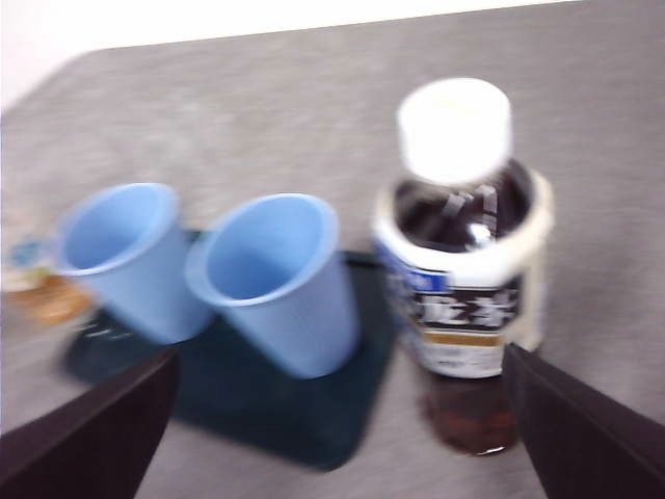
need to line up on the oolong bottle located at <461, 270>, how much each way
[mm]
Answer: 38 mm to the right, 10 mm up
How far does the TCP still need to travel forward to reach the level of the oolong bottle located at <461, 270> in mm?
Answer: 35 mm
